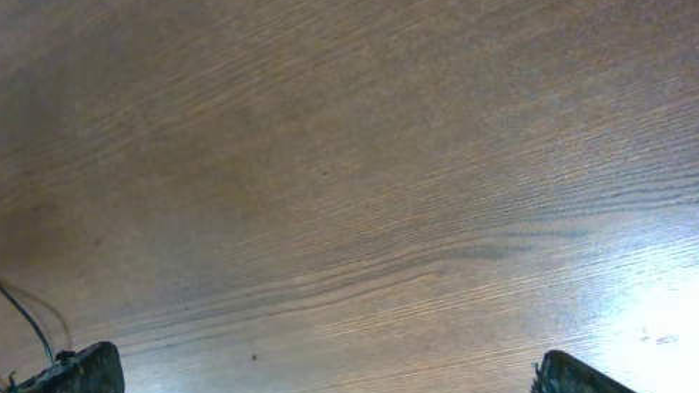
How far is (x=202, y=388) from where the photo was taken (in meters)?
0.412

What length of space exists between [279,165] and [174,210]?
102mm

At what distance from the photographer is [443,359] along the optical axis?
35.5 cm

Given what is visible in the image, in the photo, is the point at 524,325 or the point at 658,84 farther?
the point at 524,325

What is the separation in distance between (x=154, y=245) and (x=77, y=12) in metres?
0.196

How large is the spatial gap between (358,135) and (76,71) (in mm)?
239

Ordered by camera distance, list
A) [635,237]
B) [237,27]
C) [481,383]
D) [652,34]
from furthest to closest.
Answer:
[481,383] > [237,27] > [635,237] > [652,34]

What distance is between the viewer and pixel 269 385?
0.395 metres

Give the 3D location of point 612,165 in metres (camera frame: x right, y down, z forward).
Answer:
(0.168, -0.019, 0.300)

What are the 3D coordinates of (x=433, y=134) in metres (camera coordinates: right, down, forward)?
(0.057, -0.042, 0.319)

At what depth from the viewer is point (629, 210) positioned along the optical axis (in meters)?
0.304

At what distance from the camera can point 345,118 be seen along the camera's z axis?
329 millimetres

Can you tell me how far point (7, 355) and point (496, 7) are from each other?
0.551 meters

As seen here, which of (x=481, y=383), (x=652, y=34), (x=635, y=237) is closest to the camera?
(x=652, y=34)

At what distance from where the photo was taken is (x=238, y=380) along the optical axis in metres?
0.402

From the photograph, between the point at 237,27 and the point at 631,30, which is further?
the point at 237,27

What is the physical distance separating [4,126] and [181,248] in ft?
0.640

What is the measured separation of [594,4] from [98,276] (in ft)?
1.438

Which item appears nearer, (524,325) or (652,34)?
(652,34)

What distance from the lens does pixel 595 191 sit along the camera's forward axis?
1.002 ft

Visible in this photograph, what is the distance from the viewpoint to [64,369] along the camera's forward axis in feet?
0.247

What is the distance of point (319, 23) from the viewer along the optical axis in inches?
12.53

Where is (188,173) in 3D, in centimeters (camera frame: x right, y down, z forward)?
(-12.9, -1.9, 36.6)
